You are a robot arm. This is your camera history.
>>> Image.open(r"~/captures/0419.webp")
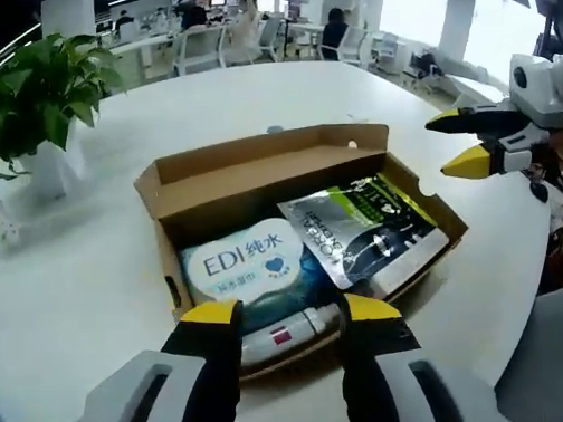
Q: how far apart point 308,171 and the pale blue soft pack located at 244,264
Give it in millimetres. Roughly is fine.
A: My estimate is 120 mm.
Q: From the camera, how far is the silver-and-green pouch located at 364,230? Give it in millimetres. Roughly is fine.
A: I'd say 229 mm.
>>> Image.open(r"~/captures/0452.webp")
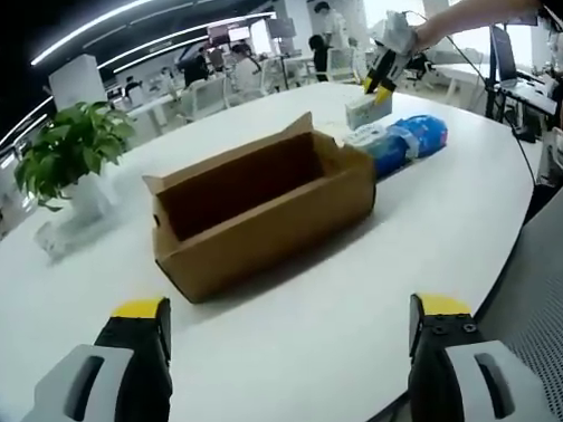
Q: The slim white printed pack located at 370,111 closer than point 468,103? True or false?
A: true
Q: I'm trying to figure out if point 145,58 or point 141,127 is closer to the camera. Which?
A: Point 141,127 sits closer.
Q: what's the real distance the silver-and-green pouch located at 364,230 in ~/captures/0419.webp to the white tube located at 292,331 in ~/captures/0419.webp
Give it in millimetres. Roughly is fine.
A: Roughly 121 mm in a straight line.
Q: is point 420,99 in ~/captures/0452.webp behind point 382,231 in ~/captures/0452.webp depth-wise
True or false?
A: true
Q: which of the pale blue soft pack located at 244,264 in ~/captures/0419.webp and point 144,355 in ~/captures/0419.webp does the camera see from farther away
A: The pale blue soft pack located at 244,264 in ~/captures/0419.webp is further.
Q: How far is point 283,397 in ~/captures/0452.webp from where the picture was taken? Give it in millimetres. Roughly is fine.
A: Depth: 171 mm.
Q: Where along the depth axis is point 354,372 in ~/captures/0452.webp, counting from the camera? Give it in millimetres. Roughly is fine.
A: I'd estimate 178 mm.
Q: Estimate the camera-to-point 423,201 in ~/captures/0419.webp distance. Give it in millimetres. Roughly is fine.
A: It's roughly 253 mm from the lens.
